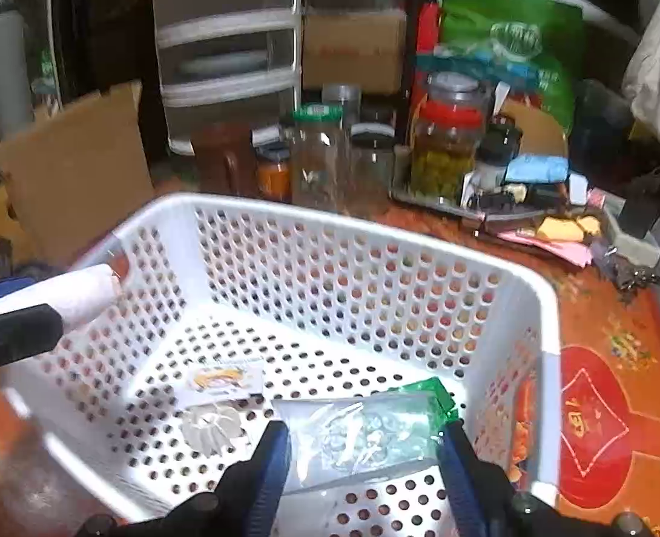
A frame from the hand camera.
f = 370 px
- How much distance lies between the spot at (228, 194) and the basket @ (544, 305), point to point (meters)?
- 0.419m
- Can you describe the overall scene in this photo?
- A white plastic basket with a few small items in it sits on a table with a red and orange patterned cover, and a gripper's dark jaws reach in from the bottom edge. Behind the basket are jars, a pile of assorted small things and a green bag. Further back there is a set of drawers and a cardboard box.
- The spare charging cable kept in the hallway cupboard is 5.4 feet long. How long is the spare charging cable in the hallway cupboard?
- The spare charging cable is 5.4 feet long.
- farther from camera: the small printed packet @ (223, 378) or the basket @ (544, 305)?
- The small printed packet
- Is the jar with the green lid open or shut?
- The jar is shut, with its green lid on.
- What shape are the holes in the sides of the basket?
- The holes are round.
